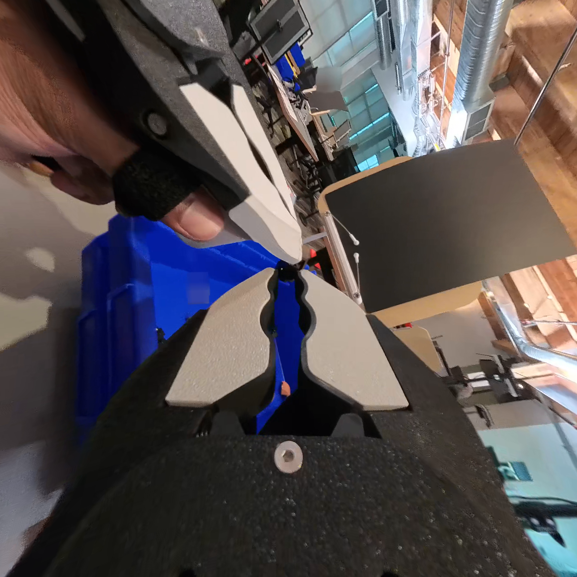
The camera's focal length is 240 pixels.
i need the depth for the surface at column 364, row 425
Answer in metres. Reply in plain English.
The surface at column 364, row 425 has a depth from the camera of 0.062 m.
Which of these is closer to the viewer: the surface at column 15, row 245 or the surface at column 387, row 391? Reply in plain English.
Weighing the surface at column 15, row 245 against the surface at column 387, row 391 for camera distance, the nearer is the surface at column 387, row 391.
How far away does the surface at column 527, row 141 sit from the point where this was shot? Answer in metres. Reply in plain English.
The distance from the camera to the surface at column 527, row 141 is 3.519 m.
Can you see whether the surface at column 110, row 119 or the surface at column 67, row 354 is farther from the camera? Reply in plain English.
Between the surface at column 110, row 119 and the surface at column 67, row 354, the greater distance from the camera belongs to the surface at column 67, row 354.
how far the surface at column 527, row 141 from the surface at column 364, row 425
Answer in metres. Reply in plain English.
The straight-line distance between the surface at column 527, row 141 and the surface at column 364, row 425 is 5.355 m.
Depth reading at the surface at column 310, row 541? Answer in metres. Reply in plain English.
The distance from the camera to the surface at column 310, row 541 is 0.040 m.
